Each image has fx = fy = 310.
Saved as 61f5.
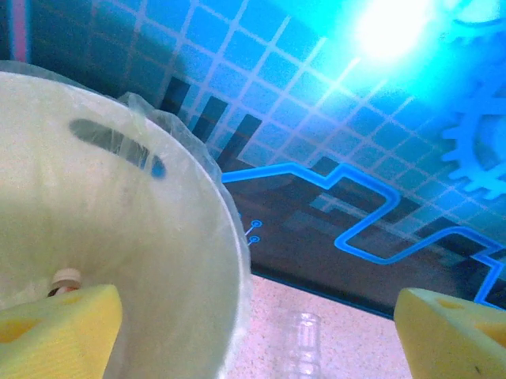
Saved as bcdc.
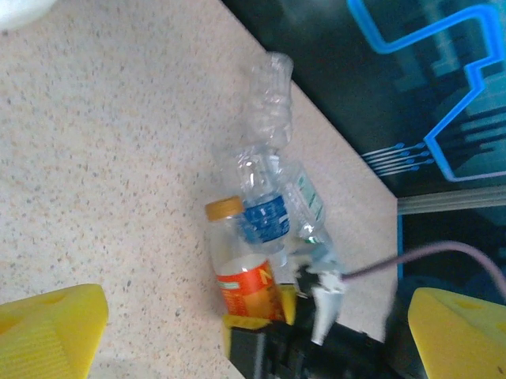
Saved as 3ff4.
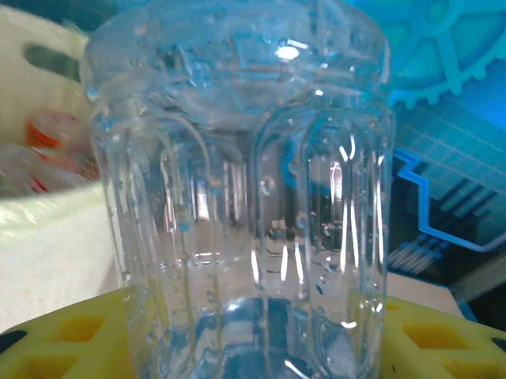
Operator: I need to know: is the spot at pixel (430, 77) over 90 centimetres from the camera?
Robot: No
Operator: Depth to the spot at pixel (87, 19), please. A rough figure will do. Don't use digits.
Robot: Forty centimetres
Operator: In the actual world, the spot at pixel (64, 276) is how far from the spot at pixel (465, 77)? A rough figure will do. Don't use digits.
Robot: Fifty-nine centimetres
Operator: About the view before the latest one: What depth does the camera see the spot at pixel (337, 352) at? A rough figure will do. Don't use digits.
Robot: Twenty-seven centimetres
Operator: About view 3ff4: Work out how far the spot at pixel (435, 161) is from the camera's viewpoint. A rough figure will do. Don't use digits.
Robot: Fifty-seven centimetres
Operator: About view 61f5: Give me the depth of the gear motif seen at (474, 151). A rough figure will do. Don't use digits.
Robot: Thirty-five centimetres
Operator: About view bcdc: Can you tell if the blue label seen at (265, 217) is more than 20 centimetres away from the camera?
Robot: Yes
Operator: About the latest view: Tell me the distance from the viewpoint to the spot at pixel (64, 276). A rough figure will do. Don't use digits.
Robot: Twenty-eight centimetres
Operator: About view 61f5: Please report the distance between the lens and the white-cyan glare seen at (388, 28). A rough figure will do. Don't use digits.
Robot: Twenty-six centimetres
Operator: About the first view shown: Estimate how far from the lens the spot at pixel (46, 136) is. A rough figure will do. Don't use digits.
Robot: Twenty-five centimetres
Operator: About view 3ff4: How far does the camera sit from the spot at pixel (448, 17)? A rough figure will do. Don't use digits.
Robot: Forty-one centimetres
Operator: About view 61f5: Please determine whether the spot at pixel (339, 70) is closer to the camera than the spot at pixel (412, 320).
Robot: No
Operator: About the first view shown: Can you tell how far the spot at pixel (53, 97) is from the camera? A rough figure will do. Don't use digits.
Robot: Twenty-three centimetres
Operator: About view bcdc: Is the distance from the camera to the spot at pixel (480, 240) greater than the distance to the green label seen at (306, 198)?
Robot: Yes
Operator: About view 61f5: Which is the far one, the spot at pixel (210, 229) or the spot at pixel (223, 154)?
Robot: The spot at pixel (223, 154)
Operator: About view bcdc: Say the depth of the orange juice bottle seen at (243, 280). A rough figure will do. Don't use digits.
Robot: Thirty centimetres
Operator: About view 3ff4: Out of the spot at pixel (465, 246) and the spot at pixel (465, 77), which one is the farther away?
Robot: The spot at pixel (465, 246)
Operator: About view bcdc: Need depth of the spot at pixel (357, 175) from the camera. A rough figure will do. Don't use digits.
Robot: Seventy-one centimetres
